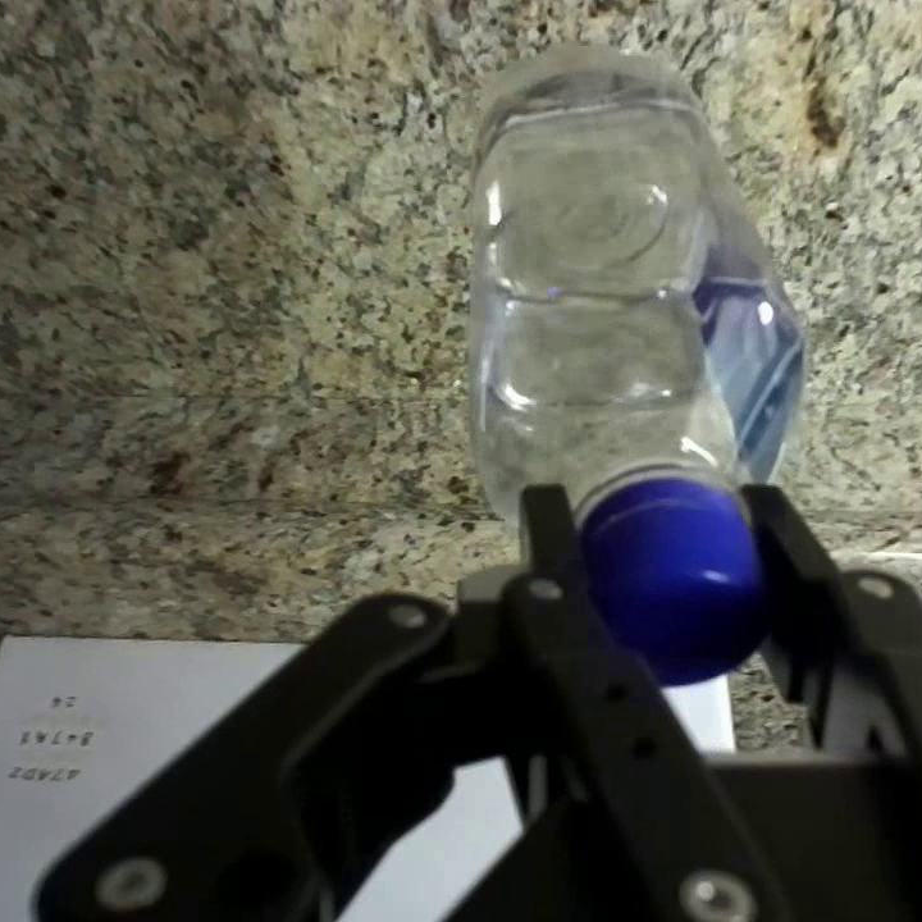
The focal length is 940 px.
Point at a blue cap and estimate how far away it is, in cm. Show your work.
Location: (675, 580)
Endpoints: (649, 479), (700, 680)
Size in the image = sqrt((700 - 649)**2 + (680 - 479)**2) = 207 px
True size ~ 3.3 cm
Distance = focal length * true size / size in the image = 940 * 3.3 / 207 = 15.0 cm
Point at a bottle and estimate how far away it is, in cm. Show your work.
Location: (635, 334)
Endpoints: (470, 364), (802, 364)
Size in the image = 802 - 470 = 332 px
True size ~ 6.4 cm
Distance = focal length * true size / size in the image = 940 * 6.4 / 332 = 18.1 cm
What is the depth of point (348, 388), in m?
0.525
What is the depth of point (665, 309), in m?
0.178
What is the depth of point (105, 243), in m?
0.461
